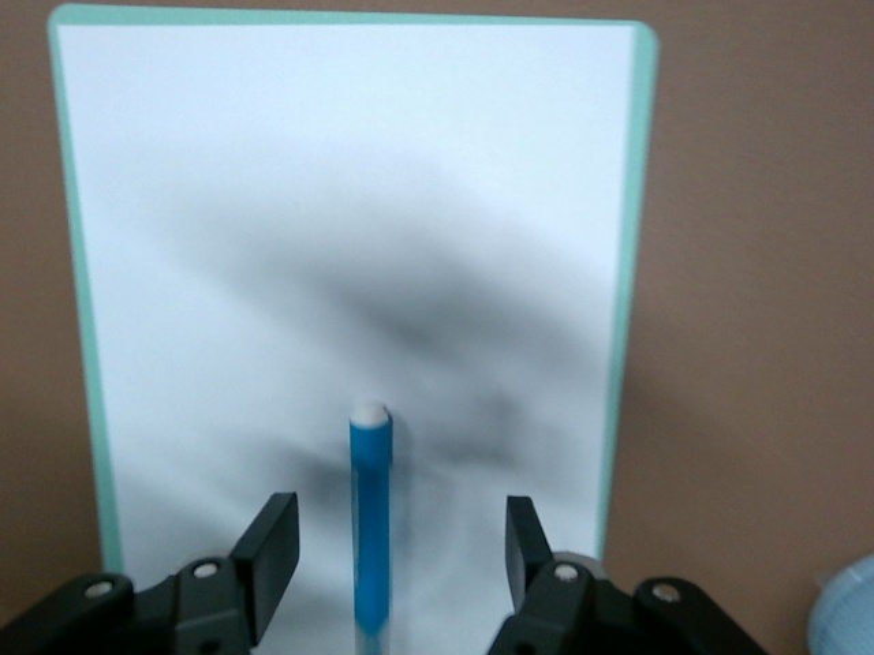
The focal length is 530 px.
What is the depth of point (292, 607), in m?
0.236
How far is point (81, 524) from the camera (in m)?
0.233
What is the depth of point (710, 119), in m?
0.194
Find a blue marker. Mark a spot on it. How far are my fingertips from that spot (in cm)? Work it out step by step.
Where the fingertips would meet: pixel (405, 522), depth ≈ 16.4 cm
Blue marker: pixel (372, 419), depth ≈ 21.2 cm
Forward = object depth - fingertip depth = 21.2 - 16.4 = 4.8 cm
Right of the fingertips ≈ -1.6 cm
Down from the fingertips ≈ -2.4 cm
Distance = √(forward² + right² + down²) = √(4.8² + (-1.6)² + (-2.4)²) = 5.6 cm
